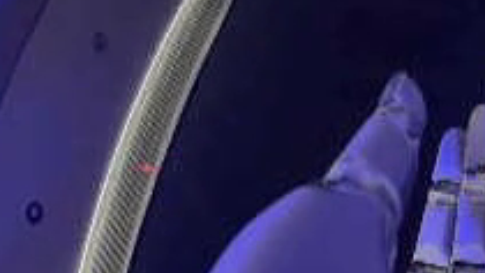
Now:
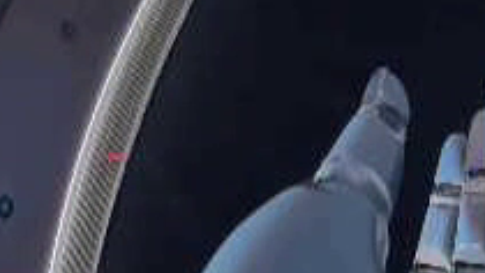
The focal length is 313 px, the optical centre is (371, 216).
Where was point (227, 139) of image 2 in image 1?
[262, 160]
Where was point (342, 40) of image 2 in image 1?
[383, 65]
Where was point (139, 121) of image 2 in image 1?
[171, 133]
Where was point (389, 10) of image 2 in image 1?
[430, 36]
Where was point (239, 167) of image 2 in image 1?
[274, 190]
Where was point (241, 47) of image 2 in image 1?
[277, 65]
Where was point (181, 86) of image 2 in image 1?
[214, 101]
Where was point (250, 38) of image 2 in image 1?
[286, 57]
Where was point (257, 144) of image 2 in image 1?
[294, 168]
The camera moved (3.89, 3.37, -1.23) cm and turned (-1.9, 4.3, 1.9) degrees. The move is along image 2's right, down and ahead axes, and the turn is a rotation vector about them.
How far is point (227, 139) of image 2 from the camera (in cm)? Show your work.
In image 1: (262, 160)
Lens distortion: too large to triangulate
Estimated depth ≈ 86.2 cm
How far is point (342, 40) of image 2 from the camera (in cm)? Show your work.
In image 1: (383, 65)
Lens distortion: too large to triangulate
Estimated depth ≈ 80.2 cm
